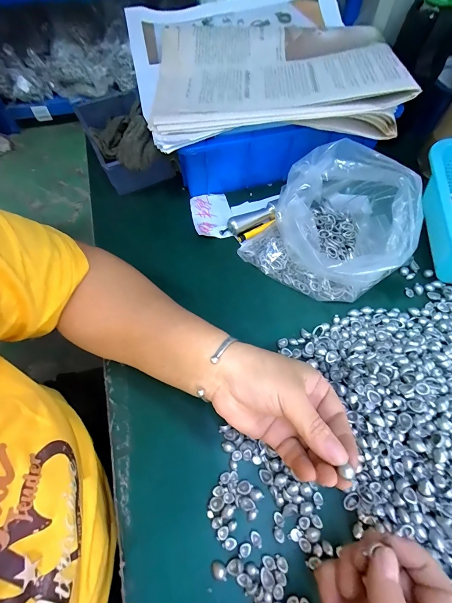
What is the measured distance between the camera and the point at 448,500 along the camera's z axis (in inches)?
9.05

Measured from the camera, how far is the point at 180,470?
255 mm

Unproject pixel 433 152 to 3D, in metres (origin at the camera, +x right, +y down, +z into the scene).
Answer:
(0.243, -0.174, 0.340)

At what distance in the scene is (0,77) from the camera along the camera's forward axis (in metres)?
1.893

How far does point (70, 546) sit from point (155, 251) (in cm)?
28.1

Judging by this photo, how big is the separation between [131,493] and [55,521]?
6.8 centimetres

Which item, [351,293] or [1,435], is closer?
[1,435]

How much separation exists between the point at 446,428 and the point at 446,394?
27 mm

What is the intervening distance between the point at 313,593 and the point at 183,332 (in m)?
0.219

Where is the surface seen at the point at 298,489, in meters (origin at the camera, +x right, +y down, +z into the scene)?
(0.061, 0.159, 0.246)

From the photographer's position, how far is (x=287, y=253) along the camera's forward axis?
0.336 meters

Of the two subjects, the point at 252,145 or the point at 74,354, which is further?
the point at 74,354

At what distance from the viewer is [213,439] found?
0.867ft

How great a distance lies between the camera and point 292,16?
1.301 ft

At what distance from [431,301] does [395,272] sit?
0.160 ft

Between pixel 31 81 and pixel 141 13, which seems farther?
pixel 31 81

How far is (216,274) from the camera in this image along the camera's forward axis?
1.166ft

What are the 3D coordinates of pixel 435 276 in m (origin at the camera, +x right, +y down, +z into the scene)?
(0.247, -0.029, 0.342)

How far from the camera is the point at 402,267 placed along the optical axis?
347 millimetres

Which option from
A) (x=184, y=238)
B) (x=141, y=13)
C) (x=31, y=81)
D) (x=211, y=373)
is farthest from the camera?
(x=31, y=81)

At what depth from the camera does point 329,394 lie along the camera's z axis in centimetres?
22.7

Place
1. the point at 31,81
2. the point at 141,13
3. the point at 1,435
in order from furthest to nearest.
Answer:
the point at 31,81 > the point at 141,13 > the point at 1,435

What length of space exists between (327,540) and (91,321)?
0.864ft
